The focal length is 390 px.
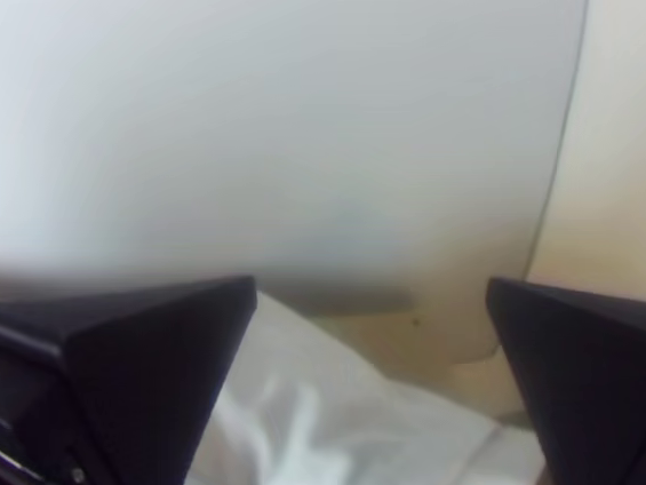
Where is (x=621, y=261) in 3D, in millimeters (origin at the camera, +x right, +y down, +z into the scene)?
(450, 46, 475)

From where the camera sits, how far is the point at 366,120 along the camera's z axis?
1.666 feet

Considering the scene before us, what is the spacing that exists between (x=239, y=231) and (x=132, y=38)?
32.2 cm

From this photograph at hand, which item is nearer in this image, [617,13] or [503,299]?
[503,299]

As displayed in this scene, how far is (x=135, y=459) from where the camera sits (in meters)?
0.058

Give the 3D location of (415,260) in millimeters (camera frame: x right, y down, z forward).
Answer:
(155, 31, 650)

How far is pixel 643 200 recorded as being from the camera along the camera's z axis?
41.8 centimetres

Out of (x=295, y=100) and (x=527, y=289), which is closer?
(x=527, y=289)

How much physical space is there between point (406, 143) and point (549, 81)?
0.248 metres

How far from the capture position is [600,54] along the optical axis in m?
0.435

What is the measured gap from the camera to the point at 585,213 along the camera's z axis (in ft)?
1.760

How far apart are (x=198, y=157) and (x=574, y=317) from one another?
1.715 feet

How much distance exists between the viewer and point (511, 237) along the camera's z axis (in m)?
0.645

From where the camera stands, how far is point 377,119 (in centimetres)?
50.7

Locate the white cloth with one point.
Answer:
(328, 418)

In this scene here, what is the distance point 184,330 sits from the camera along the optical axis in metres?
0.077

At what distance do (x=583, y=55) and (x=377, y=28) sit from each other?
338 mm

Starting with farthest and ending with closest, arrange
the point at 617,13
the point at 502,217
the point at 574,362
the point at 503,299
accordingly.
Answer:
1. the point at 502,217
2. the point at 617,13
3. the point at 503,299
4. the point at 574,362
